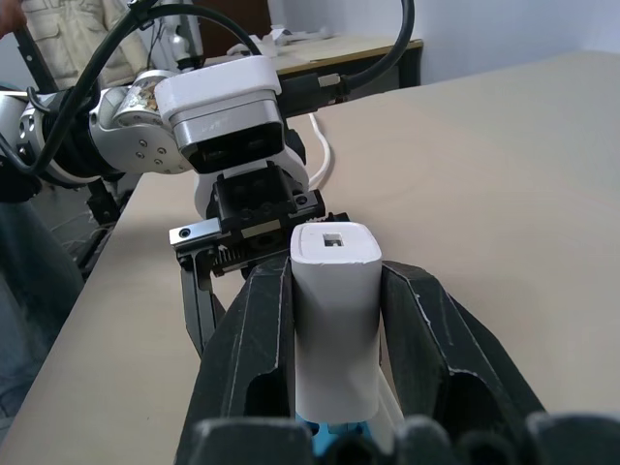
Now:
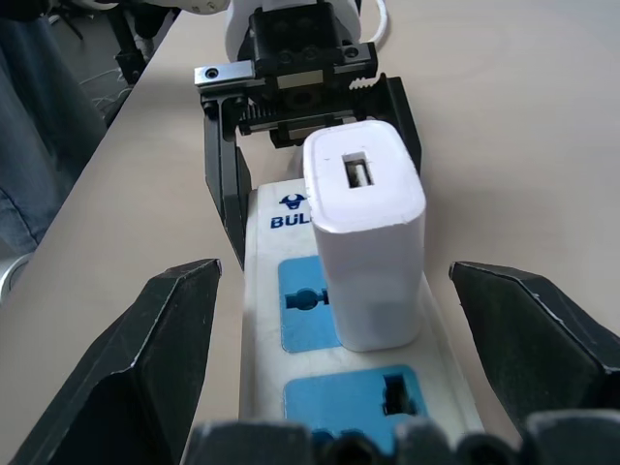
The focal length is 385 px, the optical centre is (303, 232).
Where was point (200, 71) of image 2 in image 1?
[174, 232]
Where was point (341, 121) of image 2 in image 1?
hidden
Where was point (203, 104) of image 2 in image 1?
[179, 259]
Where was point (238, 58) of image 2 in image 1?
[207, 215]
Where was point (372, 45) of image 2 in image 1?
[317, 192]
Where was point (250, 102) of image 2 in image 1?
[221, 248]
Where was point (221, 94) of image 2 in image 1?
[194, 249]
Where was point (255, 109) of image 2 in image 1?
[225, 254]
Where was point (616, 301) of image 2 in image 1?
[569, 380]
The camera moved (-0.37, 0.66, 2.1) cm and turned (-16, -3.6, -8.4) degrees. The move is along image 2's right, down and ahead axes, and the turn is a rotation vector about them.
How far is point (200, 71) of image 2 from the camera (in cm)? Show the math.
Same point in image 1: (174, 232)
Lens distortion: small
With the camera's turn undone = (174, 232) rotated by (16, 3.6, 8.4) degrees = (205, 105)
Disparity in y = 105 − 71 = 34 px
Pixels from centre = 105 − 232 = -127 px
Depth = (focal length × move down − pixels from centre × move ahead) ÷ disparity = (385 × 0.66 − (-127) × 2.1) ÷ 34 = (254.1 − (-266.7)) ÷ 34 = 520.8 ÷ 34 = 15.3 cm
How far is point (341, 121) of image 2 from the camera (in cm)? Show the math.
Same point in image 1: hidden, so can't triangulate
Estimated depth ≈ 17.6 cm
